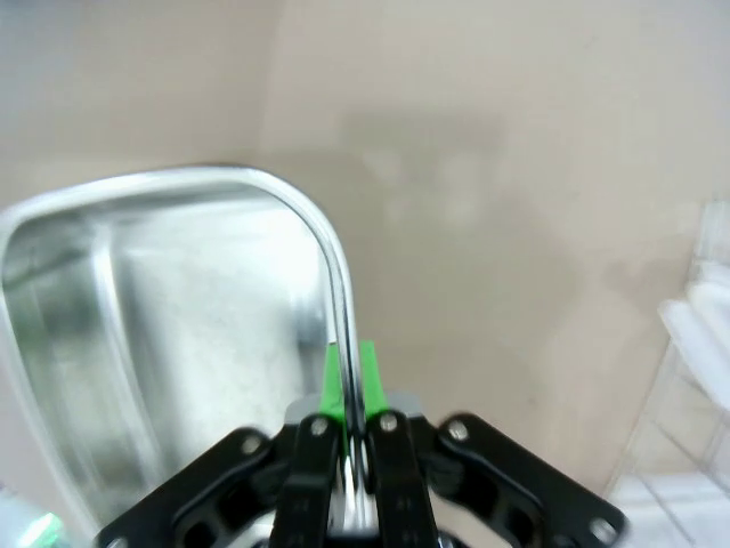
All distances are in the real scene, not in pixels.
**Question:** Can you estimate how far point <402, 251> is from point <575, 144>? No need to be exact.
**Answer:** 0.11 meters.

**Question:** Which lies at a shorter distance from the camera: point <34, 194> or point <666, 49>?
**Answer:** Point <666, 49>.

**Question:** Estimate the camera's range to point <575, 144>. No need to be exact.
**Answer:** 0.20 meters.

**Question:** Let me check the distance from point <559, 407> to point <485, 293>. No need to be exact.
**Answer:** 0.09 meters.

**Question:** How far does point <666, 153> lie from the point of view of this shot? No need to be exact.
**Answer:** 0.19 meters.

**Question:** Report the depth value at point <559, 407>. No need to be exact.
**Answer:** 0.23 meters.

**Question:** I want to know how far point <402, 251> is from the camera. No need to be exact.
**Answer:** 0.22 meters.

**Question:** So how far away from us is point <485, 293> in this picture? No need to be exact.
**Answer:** 0.22 meters.

